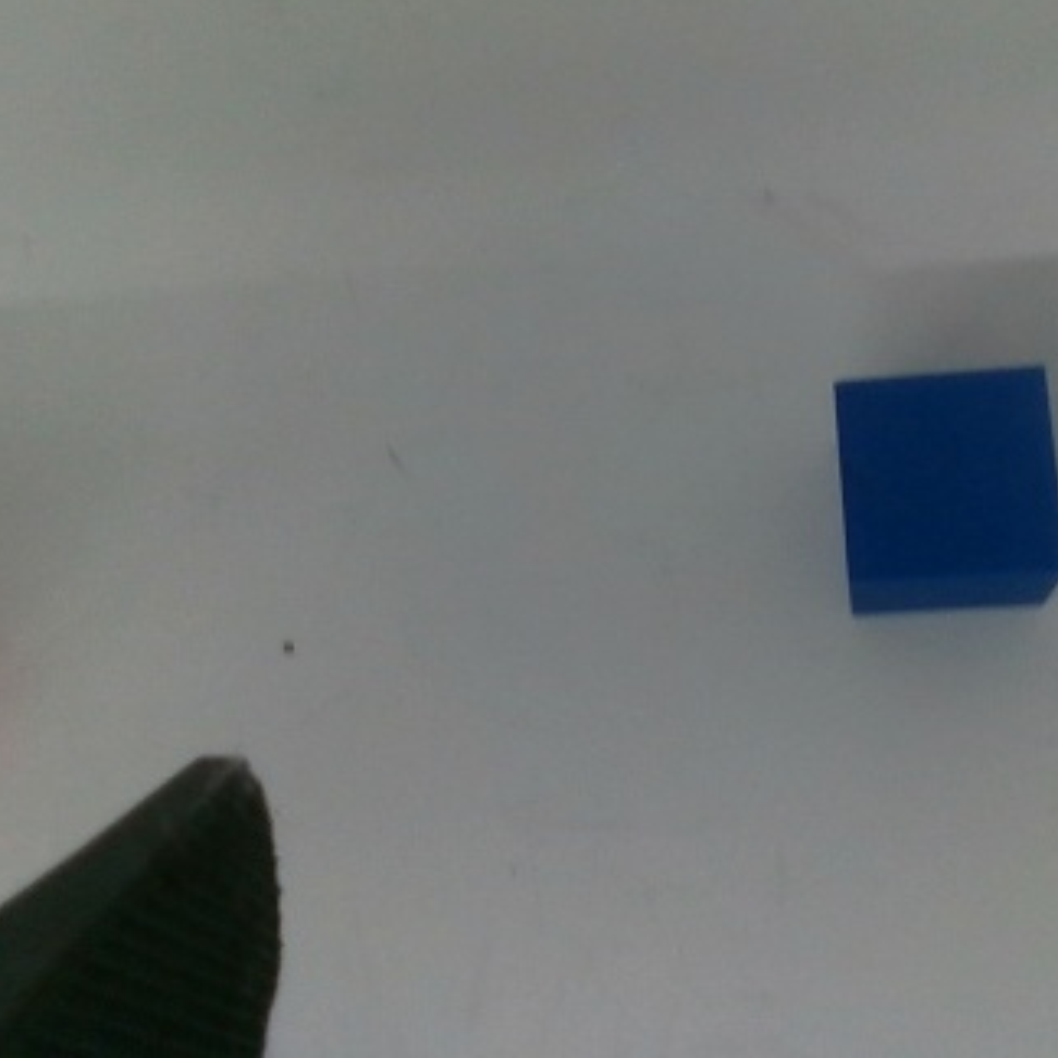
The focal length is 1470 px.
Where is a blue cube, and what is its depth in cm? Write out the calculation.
Position in the image: (945, 435)
Opposite edges: (845, 500), (1057, 483)
Size in the image = √((1057 - 845)² + (500 - 483)²) = 213 px
Real size ≈ 4.8 cm
Depth = focal length × real size / size in the image = 1470 × 4.8 / 213 = 33.1 cm
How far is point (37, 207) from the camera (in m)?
0.45
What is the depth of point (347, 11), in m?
0.46
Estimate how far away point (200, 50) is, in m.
0.46
